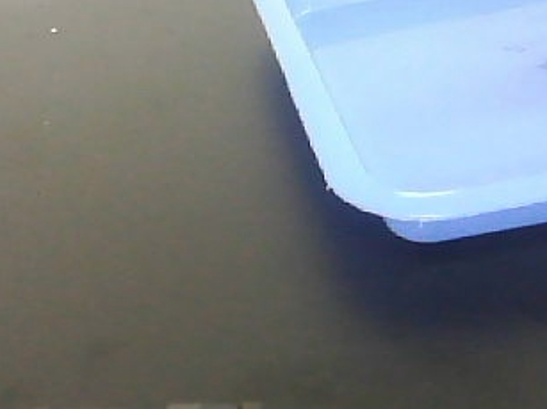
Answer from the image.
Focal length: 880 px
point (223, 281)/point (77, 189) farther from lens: point (77, 189)
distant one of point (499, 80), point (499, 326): point (499, 80)
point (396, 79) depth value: 43 centimeters
